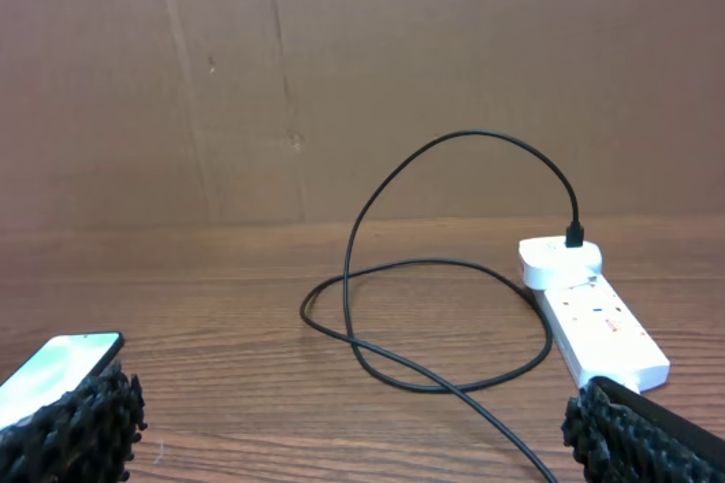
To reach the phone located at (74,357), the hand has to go left.
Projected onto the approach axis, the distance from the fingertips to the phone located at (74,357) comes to 24.1 cm.
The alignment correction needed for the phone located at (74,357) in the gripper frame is 26.5 cm to the left and 19.4 cm down.
